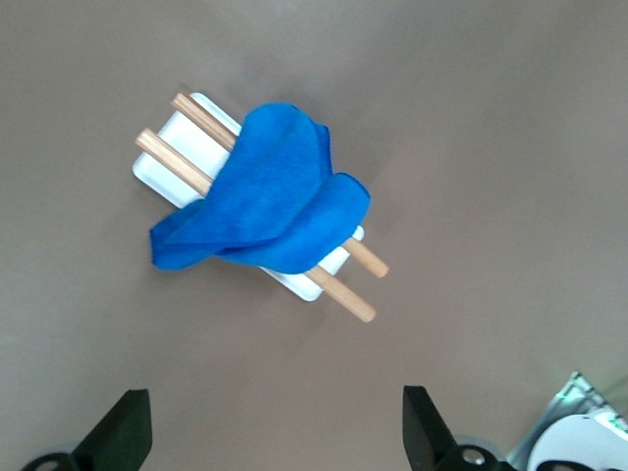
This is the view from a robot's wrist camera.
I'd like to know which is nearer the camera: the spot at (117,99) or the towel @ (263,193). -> towel @ (263,193)
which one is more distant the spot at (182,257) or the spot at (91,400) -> spot at (91,400)
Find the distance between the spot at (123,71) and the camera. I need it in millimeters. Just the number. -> 408
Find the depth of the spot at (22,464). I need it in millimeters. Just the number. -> 428
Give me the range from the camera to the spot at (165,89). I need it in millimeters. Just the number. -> 421
